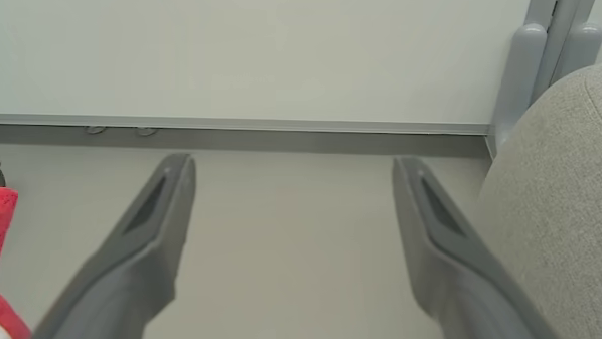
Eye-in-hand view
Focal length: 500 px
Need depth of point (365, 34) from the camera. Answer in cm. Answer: 62.7
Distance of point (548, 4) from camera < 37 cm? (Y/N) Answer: N
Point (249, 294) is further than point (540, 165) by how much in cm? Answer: 24.9
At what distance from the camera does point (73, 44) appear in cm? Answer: 65.9
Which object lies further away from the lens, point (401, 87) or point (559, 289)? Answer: point (401, 87)
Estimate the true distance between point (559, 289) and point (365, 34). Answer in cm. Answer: 40.8
